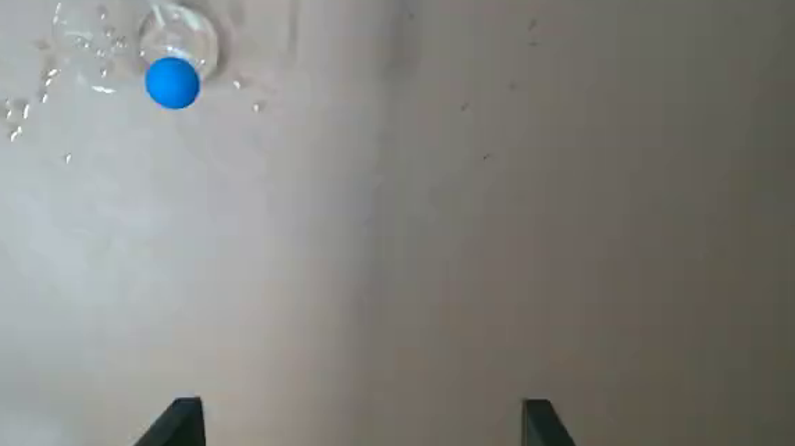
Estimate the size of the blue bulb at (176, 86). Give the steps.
True span ≈ 3.4 cm
Edge pixels: (153, 63), (191, 101)
Span in the image = √((191 - 153)² + (101 - 63)²) = 54 px
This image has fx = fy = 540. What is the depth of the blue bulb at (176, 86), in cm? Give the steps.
Distance = focal length × true span / span in the image = 540 × 3.4 / 54 = 34.0 cm
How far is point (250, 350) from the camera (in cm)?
60.3
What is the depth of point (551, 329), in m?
0.578
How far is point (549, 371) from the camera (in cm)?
58.7
